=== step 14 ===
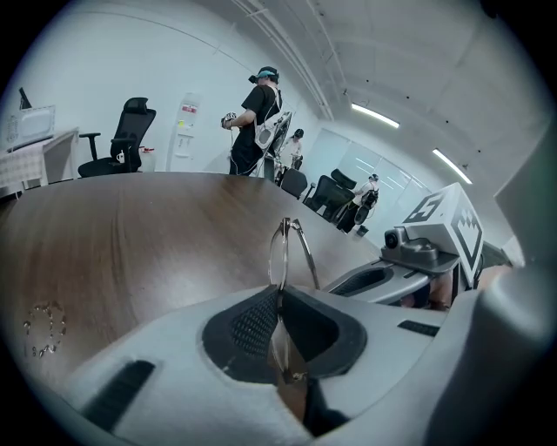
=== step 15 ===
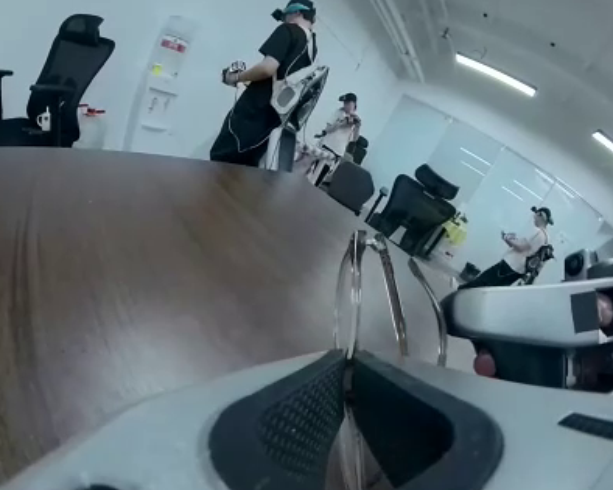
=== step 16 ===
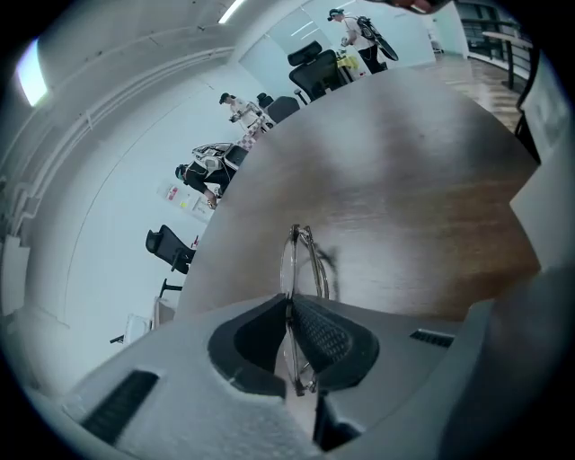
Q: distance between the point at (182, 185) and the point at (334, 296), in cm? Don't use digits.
Two hundred twenty-seven centimetres
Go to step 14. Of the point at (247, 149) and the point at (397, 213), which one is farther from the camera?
The point at (397, 213)
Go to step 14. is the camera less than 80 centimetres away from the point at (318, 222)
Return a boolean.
True
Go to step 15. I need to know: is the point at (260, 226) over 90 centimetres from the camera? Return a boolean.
False
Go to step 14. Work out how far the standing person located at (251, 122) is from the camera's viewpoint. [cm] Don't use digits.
Eighty-nine centimetres
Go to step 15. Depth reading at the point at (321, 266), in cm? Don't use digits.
Forty-three centimetres
